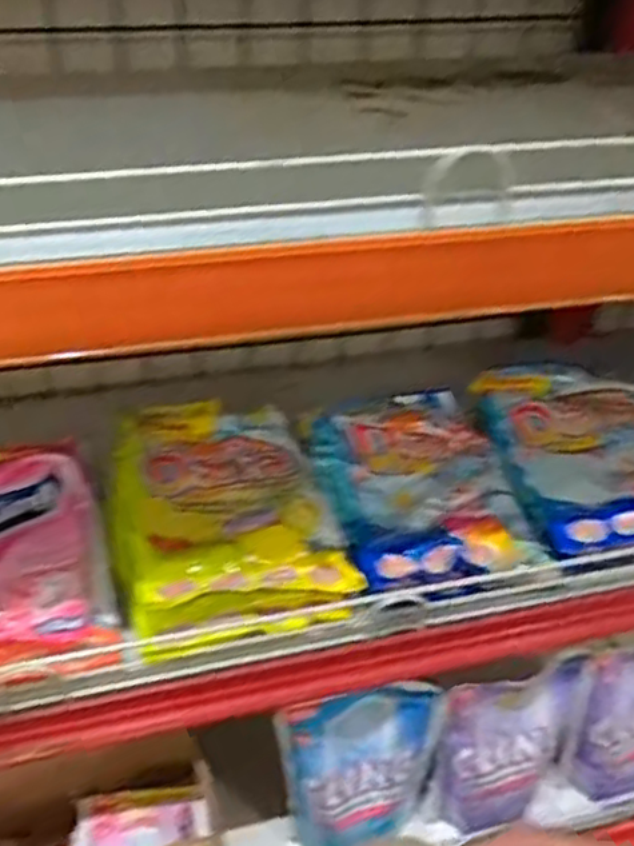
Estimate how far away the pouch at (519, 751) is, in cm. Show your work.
Opposite edges: (587, 654), (447, 822)
Actual size ≈ 17.2 cm
Size in the image = √((587 - 447)² + (822 - 654)²) = 219 px
Focal length ≈ 850 px
Distance from the camera = focal length × actual size / size in the image = 850 × 17.2 / 219 = 66.8 cm
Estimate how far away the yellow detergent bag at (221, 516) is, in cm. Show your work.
Opposite edges: (204, 400), (256, 636)
Actual size ≈ 18.0 cm
Size in the image = √((256 - 204)² + (636 - 400)²) = 242 px
Distance from the camera = focal length × actual size / size in the image = 850 × 18.0 / 242 = 63.2 cm
